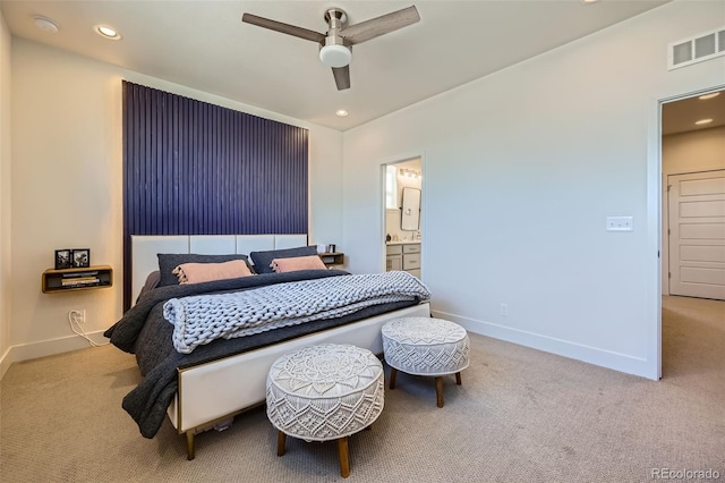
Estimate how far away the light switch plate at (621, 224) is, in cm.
243.6
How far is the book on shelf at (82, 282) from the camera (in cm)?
275.2
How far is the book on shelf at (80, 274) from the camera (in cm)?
278.3
